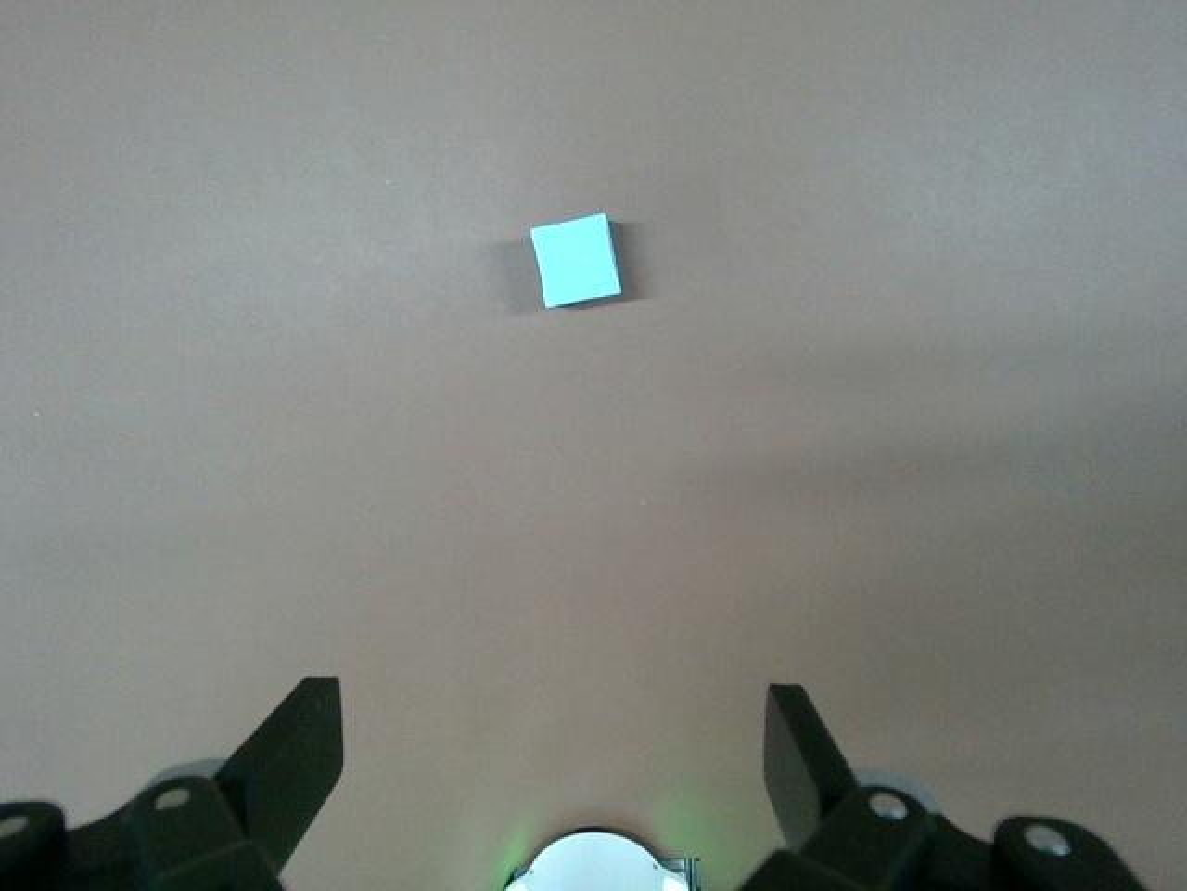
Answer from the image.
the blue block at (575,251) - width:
0.06 m
